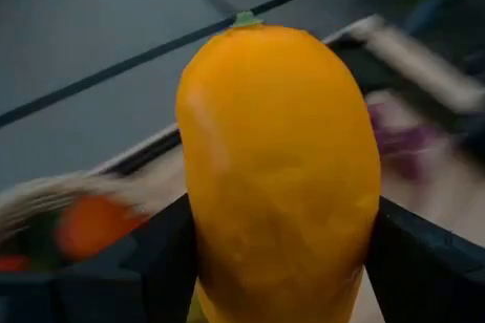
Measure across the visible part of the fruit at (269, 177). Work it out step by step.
Actual size ≈ 4.8 cm
Edge pixels: (188, 187), (379, 164)
Size in the image = sqrt((379 - 188)^2 + (187 - 164)^2) = 192 px
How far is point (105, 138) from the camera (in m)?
1.505
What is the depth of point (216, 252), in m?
0.082
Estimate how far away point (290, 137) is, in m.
0.073
